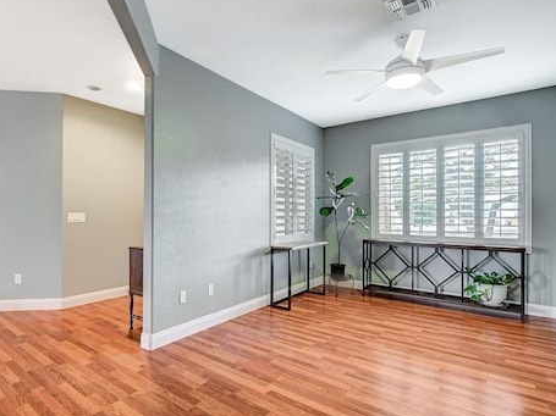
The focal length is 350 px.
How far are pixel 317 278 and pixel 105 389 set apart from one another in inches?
154

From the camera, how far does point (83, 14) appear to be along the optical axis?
8.53ft

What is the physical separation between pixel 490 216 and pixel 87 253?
526 cm

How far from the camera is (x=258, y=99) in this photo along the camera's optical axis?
4.51 m

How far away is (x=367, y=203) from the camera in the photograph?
18.4 feet

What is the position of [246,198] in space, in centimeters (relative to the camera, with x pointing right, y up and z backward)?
(-40, 11, -424)

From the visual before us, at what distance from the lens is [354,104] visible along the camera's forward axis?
4.83m

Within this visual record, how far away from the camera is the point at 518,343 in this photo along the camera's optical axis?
3.48 m

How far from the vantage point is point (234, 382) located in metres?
2.53

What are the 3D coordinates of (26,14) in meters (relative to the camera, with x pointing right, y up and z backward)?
(-1.92, 1.48, -2.56)

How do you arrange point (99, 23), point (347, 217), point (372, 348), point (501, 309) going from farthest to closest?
point (347, 217)
point (501, 309)
point (372, 348)
point (99, 23)

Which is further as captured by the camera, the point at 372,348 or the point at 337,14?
the point at 372,348

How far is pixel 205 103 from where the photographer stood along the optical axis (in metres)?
3.66

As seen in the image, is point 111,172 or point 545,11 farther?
point 111,172

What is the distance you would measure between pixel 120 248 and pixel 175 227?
2196 millimetres

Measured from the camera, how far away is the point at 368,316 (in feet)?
13.8

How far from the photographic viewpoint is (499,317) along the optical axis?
4321mm

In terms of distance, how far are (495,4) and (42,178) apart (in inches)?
193

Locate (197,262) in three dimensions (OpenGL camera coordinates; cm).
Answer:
(-83, -56, -352)

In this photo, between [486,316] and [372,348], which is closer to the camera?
[372,348]

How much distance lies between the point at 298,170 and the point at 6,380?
4161 millimetres

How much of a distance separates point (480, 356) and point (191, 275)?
8.80 ft

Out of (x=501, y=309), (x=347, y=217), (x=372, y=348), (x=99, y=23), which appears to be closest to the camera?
(x=99, y=23)
